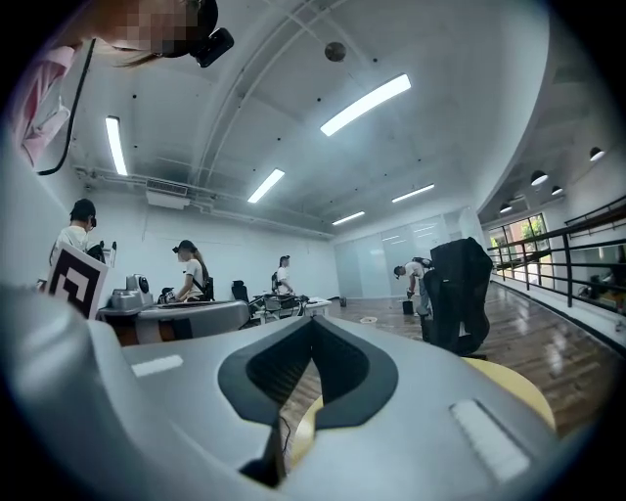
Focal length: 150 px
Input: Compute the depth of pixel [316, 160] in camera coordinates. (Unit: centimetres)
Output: 307.5
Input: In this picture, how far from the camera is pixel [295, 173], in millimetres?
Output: 3397
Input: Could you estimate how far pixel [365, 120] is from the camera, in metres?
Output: 2.116
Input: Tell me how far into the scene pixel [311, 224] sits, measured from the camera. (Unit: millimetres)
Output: 5524
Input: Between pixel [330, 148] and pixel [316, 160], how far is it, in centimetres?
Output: 45.0
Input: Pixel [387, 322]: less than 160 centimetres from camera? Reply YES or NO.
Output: NO
